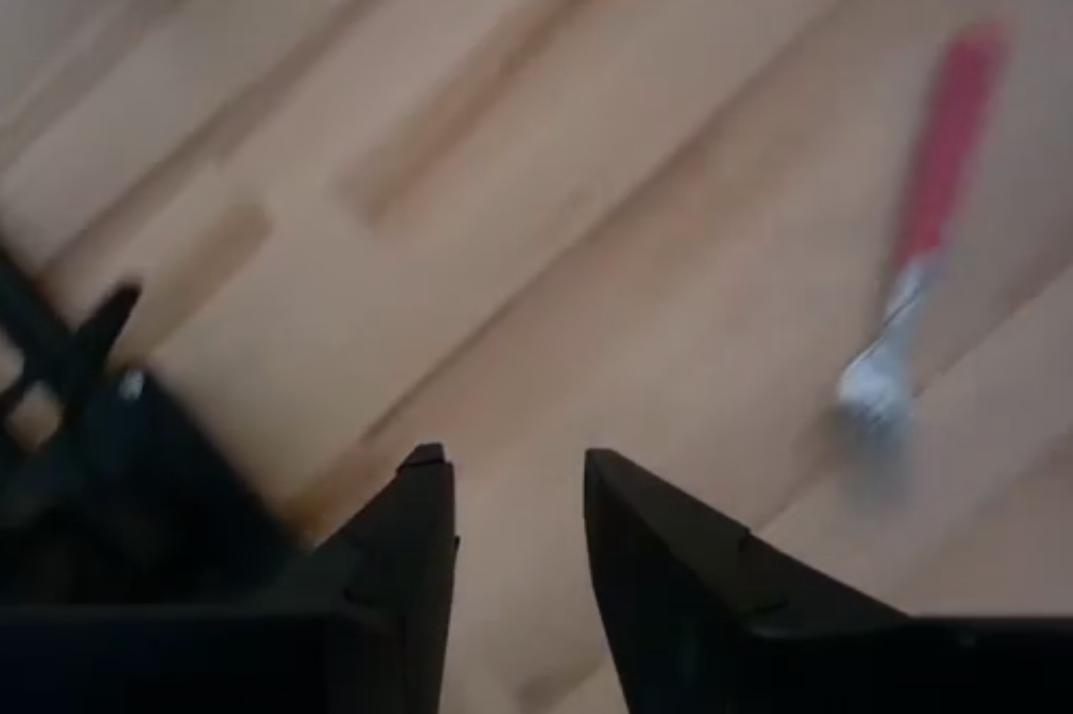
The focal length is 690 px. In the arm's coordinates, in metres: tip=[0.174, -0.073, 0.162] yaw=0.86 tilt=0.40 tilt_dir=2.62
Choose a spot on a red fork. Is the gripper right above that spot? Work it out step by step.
Red fork: pixel (925, 228)
Going straight down, the gripper lands at: (530, 430)
Offset right in the image: about 0.157 m
Offset up in the image: about 0.080 m
Image right, in the arm's axes = (cos(yaw), sin(yaw)) = (cos(0.86), sin(0.86)) = (0.652, 0.758)
Image up, in the arm's axes = (-sin(yaw), cos(yaw)) = (-0.758, 0.652)
Move = offset right * image right + offset up * image up = 0.157 * (0.652, 0.758) + 0.080 * (-0.758, 0.652) = (0.042, 0.171) m
Goal = tip + move = (0.174, -0.073) + (0.042, 0.171) = (0.216, 0.098) m
Length of the move = sqrt(0.042^2 + 0.171^2) = 0.176 m
Lined up (within 0.02 m)? 0.176 >= 0.02, so no
